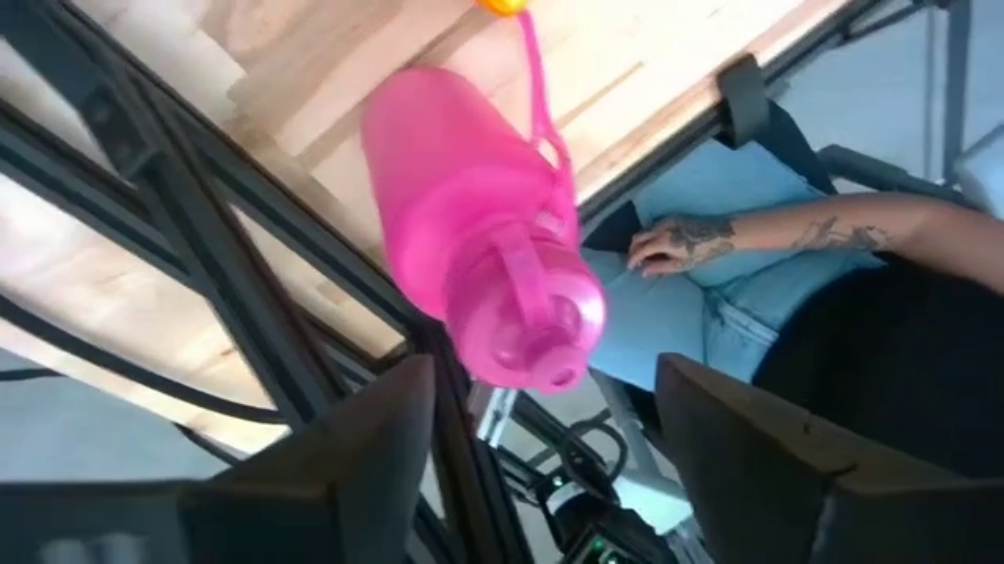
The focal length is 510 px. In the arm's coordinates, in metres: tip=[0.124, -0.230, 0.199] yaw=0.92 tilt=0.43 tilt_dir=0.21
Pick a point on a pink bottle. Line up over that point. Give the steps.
Pink bottle: at (476, 198)
Where the gripper would land: (493, 275)
Offset right in the image ≈ 0.008 m (measured parallel to the ground, though from here the point appears left of the landing spot)
Offset up in the image ≈ 0.003 m
Image right, in the arm's axes = (cos(yaw), sin(yaw)) = (cos(0.92), sin(0.92)) = (0.606, 0.796)
Image up, in the arm's axes = (-sin(yaw), cos(yaw)) = (-0.796, 0.606)
Move = offset right × image right + offset up × image up = 0.008 × (0.606, 0.796) + 0.003 × (-0.796, 0.606) = (0.002, 0.008) m
New position = tip + move = (0.124, -0.230) + (0.002, 0.008) = (0.126, -0.222) m
Length of the move = √(0.002² + 0.008²) = 0.008 m
Already lined up (within 0.02 m)? 0.008 < 0.02, so yes
